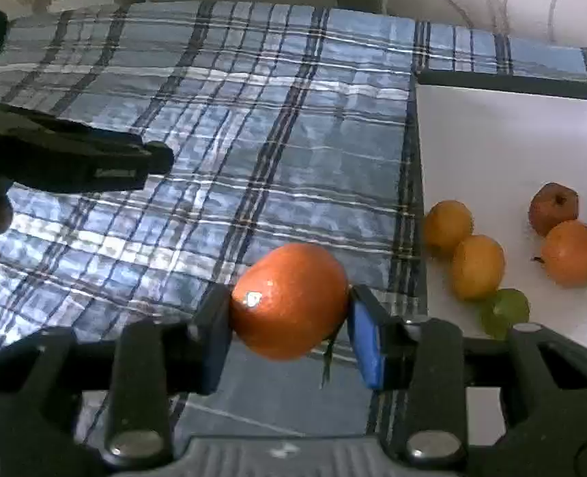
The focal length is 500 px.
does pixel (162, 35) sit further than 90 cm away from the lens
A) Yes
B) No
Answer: B)
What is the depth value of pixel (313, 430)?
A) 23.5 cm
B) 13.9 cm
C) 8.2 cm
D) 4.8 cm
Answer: A)
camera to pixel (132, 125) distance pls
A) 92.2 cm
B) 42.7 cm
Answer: B)
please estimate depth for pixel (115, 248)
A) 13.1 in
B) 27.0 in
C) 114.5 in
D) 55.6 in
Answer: A)
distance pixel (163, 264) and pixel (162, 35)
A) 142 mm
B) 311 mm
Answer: B)
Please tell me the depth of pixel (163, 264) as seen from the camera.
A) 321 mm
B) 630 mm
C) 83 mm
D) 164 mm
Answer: A)
